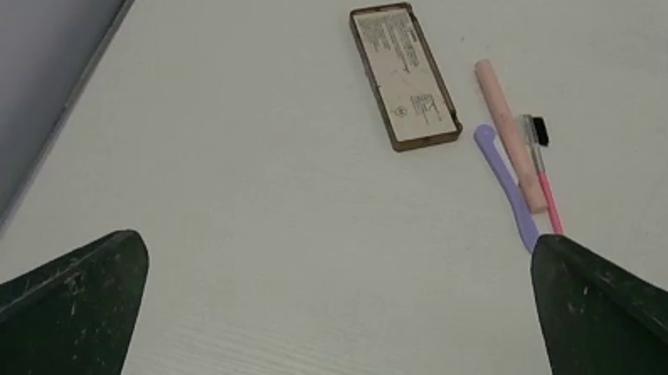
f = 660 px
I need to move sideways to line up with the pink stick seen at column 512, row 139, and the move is 11 cm right.
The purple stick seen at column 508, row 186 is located 33 cm from the end effector's fingertips.
